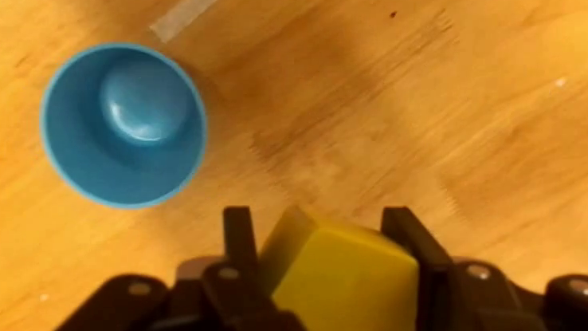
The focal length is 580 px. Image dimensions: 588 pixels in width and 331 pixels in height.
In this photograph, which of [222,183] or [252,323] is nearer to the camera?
[252,323]

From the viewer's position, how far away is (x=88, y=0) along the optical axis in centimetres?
32.2

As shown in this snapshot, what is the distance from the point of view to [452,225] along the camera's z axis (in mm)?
377

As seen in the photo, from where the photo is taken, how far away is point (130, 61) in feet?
1.048

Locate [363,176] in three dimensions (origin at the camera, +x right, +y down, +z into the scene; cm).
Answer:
(4.1, 0.7, 36.4)

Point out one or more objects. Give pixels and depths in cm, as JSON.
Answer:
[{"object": "yellow block", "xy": [352, 294], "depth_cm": 14.3}]

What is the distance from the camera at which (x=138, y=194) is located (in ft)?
0.950

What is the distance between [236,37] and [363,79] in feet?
0.254

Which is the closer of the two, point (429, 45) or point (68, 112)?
point (68, 112)

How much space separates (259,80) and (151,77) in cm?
6.2

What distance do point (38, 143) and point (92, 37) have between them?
0.072 metres

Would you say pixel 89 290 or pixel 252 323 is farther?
pixel 89 290

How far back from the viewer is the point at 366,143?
0.359m

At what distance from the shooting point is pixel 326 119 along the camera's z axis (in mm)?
353

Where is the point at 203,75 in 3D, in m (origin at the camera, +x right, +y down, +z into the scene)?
(-0.053, -0.052, 0.339)

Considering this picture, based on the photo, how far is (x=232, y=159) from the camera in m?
0.353

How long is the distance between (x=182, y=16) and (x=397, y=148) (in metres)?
0.149

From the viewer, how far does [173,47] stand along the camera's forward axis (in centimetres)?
33.4
